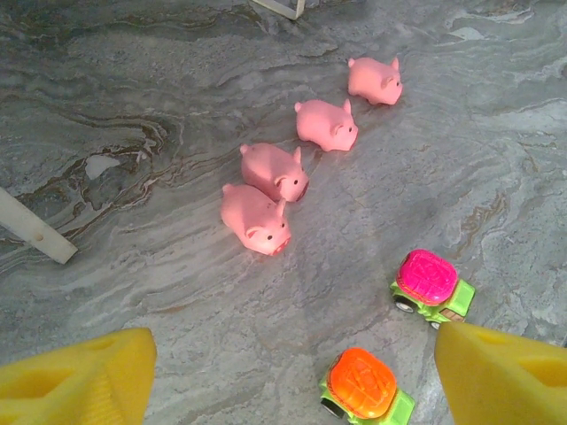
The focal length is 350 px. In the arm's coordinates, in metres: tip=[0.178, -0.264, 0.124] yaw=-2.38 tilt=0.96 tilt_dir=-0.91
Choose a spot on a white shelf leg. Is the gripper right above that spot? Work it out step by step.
White shelf leg: pixel (16, 217)
Where the gripper would land: (266, 375)
Gap right in the picture: about -0.118 m
Gap up in the picture: about 0.059 m
Picture right, in the arm's axes = (cos(yaw), sin(yaw)) = (cos(-2.38), sin(-2.38)) = (-0.724, -0.690)
Picture up, in the arm's axes = (-sin(yaw), cos(yaw)) = (0.690, -0.724)
Move = gap right * picture right + gap up * picture up = -0.118 * (-0.724, -0.690) + 0.059 * (0.690, -0.724) = (0.126, 0.039) m
New position = tip + move = (0.178, -0.264) + (0.126, 0.039) = (0.304, -0.225) m
Distance to move = sqrt(0.126^2 + 0.039^2) = 0.132 m
Lined up (within 0.02 m)? 0.132 >= 0.02, so no
